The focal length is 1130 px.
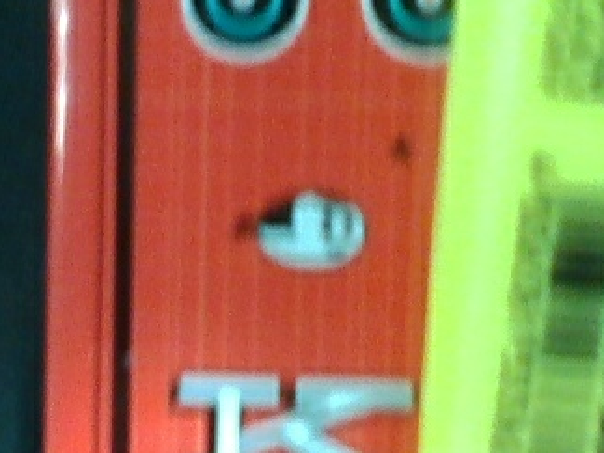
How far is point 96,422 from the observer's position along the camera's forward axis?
11.2 centimetres

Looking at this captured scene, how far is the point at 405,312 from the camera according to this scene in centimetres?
11.1

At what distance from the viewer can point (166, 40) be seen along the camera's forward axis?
4.40 inches

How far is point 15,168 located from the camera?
4.75 inches

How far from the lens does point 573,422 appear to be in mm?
99

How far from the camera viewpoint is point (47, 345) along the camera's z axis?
11.9 centimetres

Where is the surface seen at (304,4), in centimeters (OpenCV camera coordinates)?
(0.0, -2.1, 11.2)

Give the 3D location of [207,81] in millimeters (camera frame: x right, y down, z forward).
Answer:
(-9, -14, 112)

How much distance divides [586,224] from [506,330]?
11mm

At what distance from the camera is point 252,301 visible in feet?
0.365

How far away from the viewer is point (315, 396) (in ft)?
0.365

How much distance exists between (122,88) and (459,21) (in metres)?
0.033

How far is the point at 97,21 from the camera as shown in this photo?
0.368 ft

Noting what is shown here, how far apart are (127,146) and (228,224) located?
0.042 feet

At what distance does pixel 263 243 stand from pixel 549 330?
0.029 m

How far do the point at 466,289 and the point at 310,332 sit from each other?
0.019 meters

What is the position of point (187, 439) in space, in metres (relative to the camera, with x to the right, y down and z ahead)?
(-0.011, 0.021, 0.111)

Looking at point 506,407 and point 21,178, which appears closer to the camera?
point 506,407

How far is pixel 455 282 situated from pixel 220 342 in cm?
2.5

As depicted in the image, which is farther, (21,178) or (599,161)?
(21,178)
